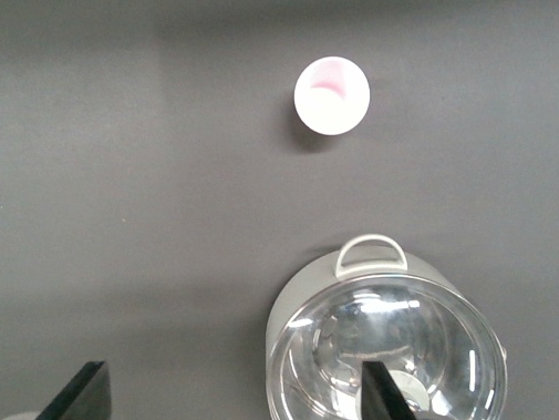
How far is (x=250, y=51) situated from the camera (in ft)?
1.703

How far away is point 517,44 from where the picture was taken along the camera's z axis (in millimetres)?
521

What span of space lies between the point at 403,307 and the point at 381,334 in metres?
0.049

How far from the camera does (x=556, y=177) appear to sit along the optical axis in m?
0.540

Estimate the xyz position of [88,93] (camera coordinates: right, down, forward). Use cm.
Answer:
(-23.8, -14.4, 52.2)

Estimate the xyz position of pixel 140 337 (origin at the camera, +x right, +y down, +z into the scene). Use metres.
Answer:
(-0.189, 0.172, 0.563)

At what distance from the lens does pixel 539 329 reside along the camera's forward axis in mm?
565

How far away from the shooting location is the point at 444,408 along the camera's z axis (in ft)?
1.631

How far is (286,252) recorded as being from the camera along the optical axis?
54.9 centimetres

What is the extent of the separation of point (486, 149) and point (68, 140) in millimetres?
519

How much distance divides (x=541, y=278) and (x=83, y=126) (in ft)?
2.003

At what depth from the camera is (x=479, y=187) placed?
541 millimetres

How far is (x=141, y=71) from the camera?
0.520 m

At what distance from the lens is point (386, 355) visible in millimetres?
543

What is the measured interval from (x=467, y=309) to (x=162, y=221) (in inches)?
14.35

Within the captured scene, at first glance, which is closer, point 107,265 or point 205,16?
point 205,16

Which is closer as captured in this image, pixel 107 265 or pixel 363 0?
pixel 363 0

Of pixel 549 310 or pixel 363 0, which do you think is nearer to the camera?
pixel 363 0

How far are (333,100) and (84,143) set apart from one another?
31.4 centimetres

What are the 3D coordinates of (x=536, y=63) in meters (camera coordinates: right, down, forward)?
(0.301, -0.171, 0.523)

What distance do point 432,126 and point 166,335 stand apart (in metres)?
0.431
